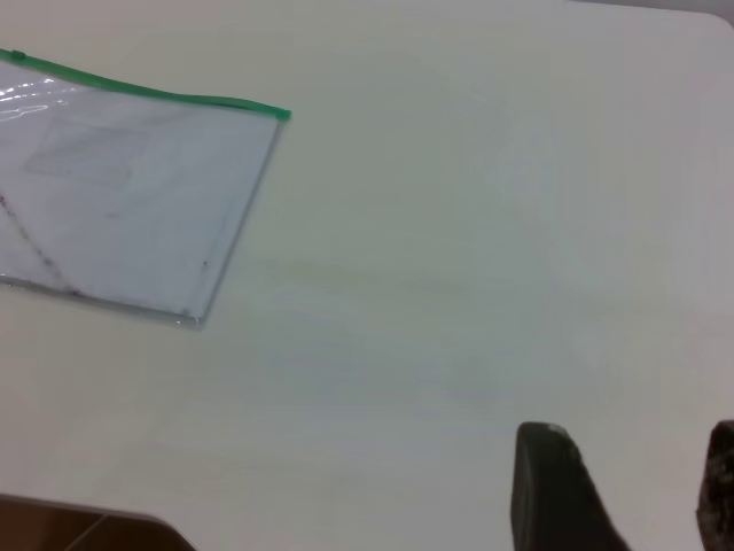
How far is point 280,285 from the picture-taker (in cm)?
54.3

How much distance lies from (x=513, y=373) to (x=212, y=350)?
0.725 ft

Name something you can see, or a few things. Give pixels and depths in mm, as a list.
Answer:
- bag (127,195): 580 mm

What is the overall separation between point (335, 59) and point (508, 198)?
0.219 meters

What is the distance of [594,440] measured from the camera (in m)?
0.484

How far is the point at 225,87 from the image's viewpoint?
0.643 meters

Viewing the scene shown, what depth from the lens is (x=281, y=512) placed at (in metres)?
0.461

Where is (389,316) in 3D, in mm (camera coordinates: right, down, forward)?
(22, 27, 530)

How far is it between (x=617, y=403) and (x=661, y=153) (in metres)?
0.235

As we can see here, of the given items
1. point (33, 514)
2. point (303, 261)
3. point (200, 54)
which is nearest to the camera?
point (33, 514)

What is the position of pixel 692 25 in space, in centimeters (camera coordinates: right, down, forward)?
(32.1, -24.8, 68.2)

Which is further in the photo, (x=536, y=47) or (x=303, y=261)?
(x=536, y=47)

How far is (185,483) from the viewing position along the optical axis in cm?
47.1

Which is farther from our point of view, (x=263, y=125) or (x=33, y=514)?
(x=263, y=125)

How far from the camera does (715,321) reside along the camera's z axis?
523 millimetres

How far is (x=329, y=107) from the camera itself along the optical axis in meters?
0.630

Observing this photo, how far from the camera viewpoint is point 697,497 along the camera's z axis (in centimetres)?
46.1

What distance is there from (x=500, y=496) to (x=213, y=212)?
0.310 m
